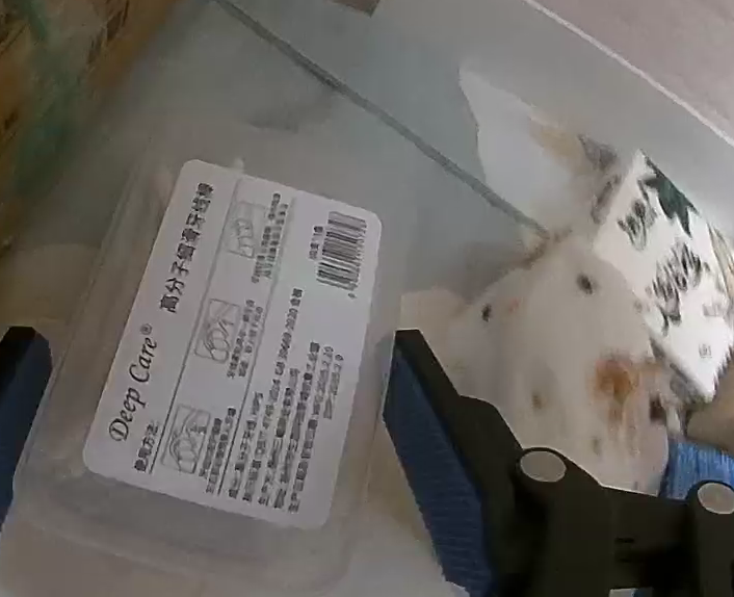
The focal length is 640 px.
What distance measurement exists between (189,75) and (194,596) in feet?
0.484

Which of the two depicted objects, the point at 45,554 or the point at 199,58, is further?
the point at 199,58

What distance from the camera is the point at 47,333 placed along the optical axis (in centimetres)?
14.3

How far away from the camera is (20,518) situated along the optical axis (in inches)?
4.93

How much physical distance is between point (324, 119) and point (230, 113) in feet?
0.095

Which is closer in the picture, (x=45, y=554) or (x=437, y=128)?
(x=45, y=554)

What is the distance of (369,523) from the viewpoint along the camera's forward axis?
15.7 centimetres

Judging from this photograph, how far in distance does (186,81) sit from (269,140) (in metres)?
0.032

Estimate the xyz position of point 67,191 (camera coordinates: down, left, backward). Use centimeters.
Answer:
(-2.8, 8.0, -15.7)

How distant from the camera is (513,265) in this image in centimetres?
18.4

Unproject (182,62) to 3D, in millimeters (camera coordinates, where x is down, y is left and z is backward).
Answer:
(-73, 55, -181)

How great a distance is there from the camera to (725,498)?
8.2 centimetres

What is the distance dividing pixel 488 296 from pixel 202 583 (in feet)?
0.340

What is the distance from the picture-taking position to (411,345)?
0.110 metres

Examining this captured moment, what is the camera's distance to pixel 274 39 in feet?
0.618

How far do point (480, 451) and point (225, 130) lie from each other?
13.1cm

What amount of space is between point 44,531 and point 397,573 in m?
0.087

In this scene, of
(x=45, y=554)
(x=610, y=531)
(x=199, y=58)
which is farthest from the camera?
(x=199, y=58)

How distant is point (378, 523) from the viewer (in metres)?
0.157

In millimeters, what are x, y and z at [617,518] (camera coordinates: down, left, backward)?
(30, -35, -79)

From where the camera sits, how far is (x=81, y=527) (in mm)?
130

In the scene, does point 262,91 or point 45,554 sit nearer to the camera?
point 45,554

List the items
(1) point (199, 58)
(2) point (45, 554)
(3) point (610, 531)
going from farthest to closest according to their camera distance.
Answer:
(1) point (199, 58) → (2) point (45, 554) → (3) point (610, 531)
